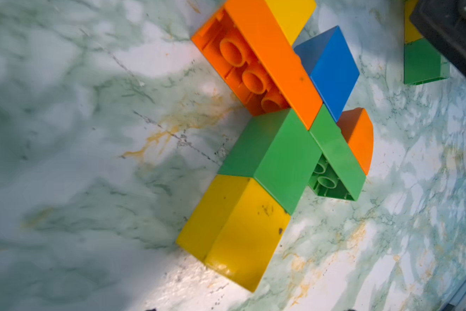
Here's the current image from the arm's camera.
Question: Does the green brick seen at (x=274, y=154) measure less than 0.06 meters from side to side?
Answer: yes

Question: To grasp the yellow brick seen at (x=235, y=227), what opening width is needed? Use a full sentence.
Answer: The yellow brick seen at (x=235, y=227) has a width of 0.043 meters.

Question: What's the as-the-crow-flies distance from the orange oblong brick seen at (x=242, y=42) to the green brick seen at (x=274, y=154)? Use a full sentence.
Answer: In the real scene, the orange oblong brick seen at (x=242, y=42) and the green brick seen at (x=274, y=154) are separated by 0.048 meters, point to point.

